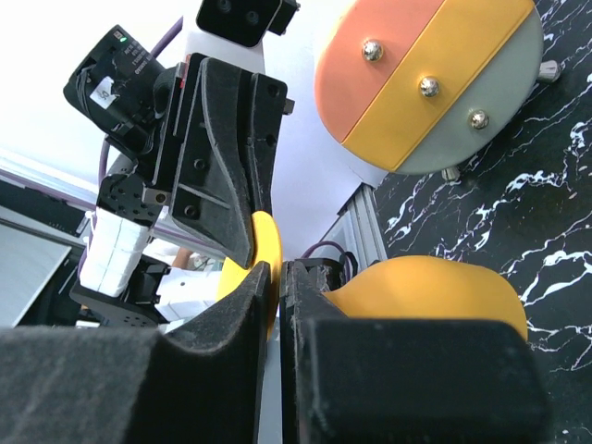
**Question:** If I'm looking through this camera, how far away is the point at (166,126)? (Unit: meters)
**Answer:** 0.224m

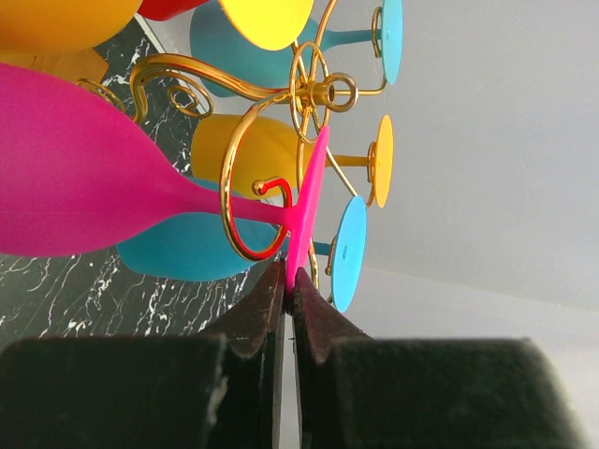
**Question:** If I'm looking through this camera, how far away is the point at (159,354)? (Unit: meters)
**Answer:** 0.032m

